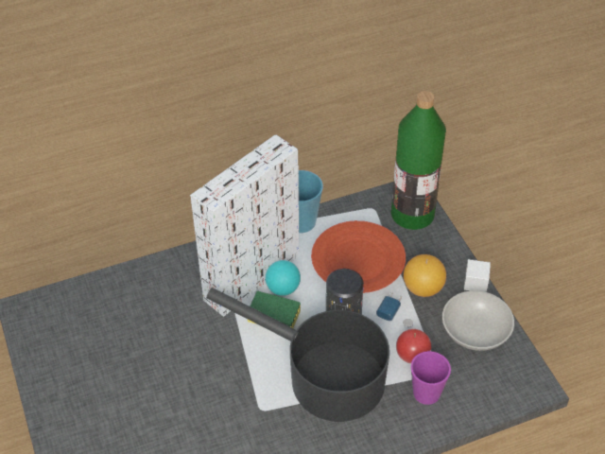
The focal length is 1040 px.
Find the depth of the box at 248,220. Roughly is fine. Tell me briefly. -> Looks like 181 cm.
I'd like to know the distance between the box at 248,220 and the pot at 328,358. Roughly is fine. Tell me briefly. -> The distance is about 29 cm.
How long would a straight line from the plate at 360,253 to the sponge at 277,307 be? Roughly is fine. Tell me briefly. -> About 22 cm apart.
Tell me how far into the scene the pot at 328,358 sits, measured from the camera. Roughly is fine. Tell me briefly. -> Roughly 186 cm.
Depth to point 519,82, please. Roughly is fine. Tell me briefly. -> Depth: 376 cm.
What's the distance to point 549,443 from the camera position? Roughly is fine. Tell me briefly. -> Depth: 279 cm.
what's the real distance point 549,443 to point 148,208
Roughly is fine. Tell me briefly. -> About 144 cm, straight-line.
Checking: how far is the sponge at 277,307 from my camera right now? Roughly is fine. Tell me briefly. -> 190 cm from the camera.
